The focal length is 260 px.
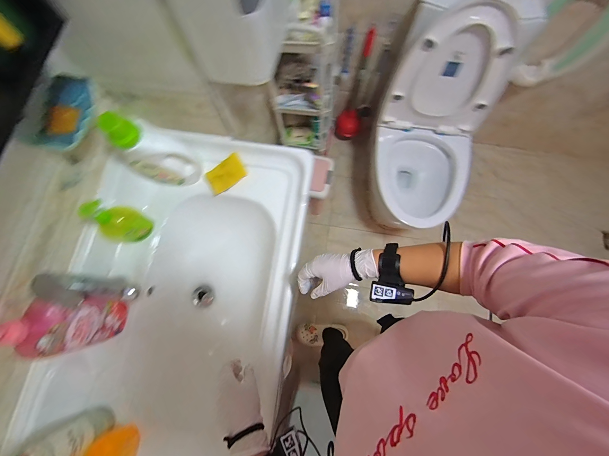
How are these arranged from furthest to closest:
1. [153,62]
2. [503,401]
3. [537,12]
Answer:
1. [537,12]
2. [153,62]
3. [503,401]

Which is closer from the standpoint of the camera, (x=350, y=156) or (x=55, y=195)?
(x=55, y=195)

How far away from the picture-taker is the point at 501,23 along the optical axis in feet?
2.399

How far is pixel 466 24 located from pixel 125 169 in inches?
40.70

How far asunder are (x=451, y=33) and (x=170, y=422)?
1.321m

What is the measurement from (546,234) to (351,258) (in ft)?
5.062

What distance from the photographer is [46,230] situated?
20.10 inches

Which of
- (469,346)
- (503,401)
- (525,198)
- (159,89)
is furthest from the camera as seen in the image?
(525,198)

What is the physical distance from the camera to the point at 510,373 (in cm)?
21.8

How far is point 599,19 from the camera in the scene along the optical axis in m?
0.891

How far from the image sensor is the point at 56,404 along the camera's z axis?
0.546m

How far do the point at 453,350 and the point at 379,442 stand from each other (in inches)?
4.82

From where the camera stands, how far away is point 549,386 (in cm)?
18.7

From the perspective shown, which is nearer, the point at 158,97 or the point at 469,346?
the point at 469,346

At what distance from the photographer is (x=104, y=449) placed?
494 millimetres

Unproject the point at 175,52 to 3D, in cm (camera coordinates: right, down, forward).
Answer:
(-22.2, -30.3, 45.0)

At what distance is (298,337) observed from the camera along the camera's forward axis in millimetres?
1250

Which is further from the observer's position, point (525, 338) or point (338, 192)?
point (338, 192)

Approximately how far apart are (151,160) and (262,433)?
56.5 centimetres

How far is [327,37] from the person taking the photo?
2.204 feet

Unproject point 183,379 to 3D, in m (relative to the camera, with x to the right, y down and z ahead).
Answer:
(-0.311, 0.390, 0.671)

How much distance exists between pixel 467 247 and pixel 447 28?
785mm

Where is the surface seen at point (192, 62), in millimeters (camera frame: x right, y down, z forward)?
(-201, -296, 466)
